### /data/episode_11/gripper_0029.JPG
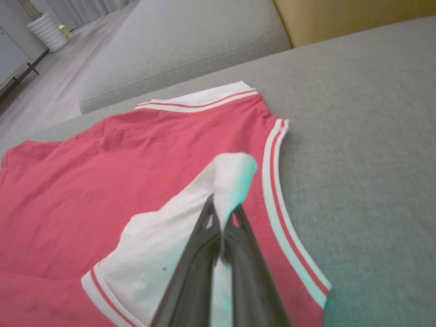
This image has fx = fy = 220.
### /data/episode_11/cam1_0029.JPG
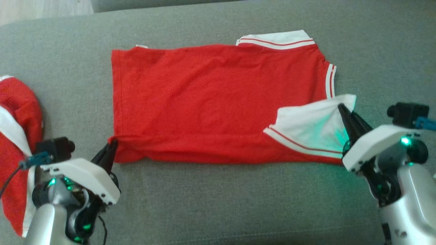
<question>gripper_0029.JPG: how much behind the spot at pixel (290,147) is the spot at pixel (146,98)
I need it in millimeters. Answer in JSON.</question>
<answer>{"result_mm": 174}</answer>
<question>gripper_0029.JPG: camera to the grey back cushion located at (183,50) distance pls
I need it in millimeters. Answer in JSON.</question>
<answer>{"result_mm": 522}</answer>
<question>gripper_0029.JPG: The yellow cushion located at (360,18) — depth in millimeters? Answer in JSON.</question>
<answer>{"result_mm": 383}</answer>
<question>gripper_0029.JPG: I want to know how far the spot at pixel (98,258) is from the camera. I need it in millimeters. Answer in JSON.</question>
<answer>{"result_mm": 189}</answer>
